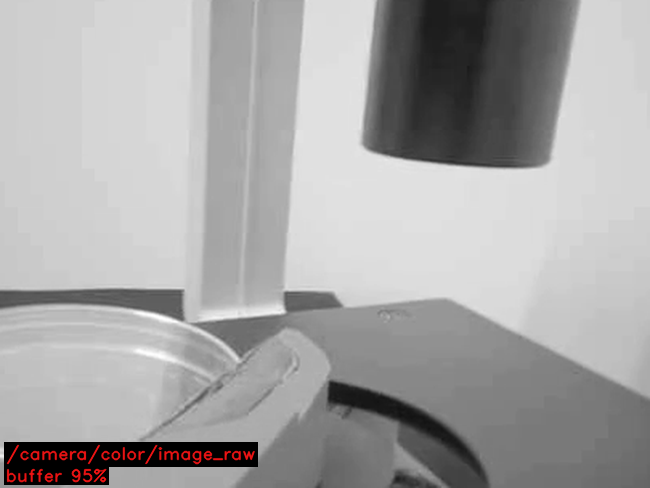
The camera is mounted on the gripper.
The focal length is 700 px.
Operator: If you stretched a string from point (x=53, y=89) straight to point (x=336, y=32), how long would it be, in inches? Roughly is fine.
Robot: Close to 12 in.
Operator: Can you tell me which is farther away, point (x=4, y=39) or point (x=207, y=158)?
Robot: Looks like point (x=4, y=39).
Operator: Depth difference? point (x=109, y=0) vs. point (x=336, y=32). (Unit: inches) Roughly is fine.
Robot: Something like 4 in.
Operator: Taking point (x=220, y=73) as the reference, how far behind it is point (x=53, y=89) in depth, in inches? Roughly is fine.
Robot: Point (x=53, y=89) is farther by 18 in.
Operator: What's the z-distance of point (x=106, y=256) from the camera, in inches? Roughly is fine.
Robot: Close to 27 in.
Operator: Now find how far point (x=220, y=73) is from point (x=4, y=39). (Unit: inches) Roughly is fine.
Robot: My estimate is 21 in.
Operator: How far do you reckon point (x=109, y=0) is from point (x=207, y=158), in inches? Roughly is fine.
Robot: Straight line: 20 in.
